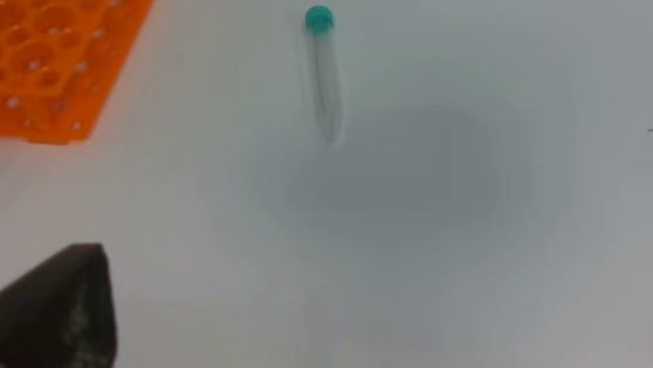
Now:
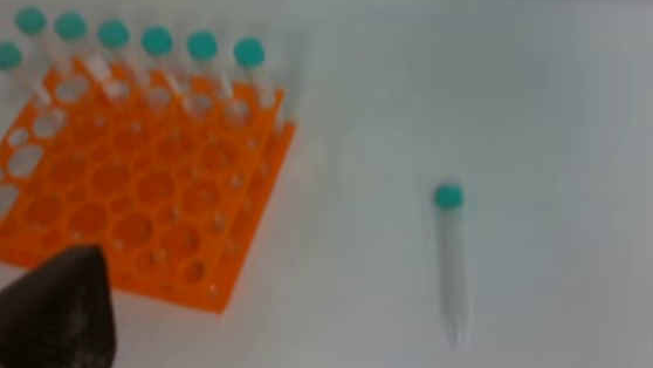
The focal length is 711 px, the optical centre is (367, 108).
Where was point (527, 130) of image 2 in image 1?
out of view
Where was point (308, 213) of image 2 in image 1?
[175, 50]
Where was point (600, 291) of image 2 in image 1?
[470, 78]
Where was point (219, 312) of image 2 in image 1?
[79, 141]
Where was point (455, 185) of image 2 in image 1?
[326, 14]
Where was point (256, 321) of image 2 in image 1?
[123, 142]
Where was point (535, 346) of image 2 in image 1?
[412, 127]
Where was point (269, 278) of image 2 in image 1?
[136, 106]
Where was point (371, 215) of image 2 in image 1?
[242, 45]
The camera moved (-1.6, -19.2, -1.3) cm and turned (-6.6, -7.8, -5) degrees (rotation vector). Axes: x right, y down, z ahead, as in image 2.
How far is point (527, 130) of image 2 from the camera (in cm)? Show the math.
Match in image 1: out of view, so can't triangulate
Estimated depth ~ 56.5 cm
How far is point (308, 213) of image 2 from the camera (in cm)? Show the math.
Match in image 1: (175, 50)
Lens distortion: small
With the camera's turn undone = (175, 50) rotated by (6.6, 7.8, 5) degrees = (283, -43)
Disparity in y = -43 - 213 = -256 px
Pixels from centre = -43 - 108 = -151 px
Depth = (focal length * move down - pixels from centre * move ahead) / disparity = (711 * (-19.2) - (-151) * (-1.3)) / (-256) = (-13651.2 - 196.3) / (-256) = -13847.5 / (-256) = 54.1 cm
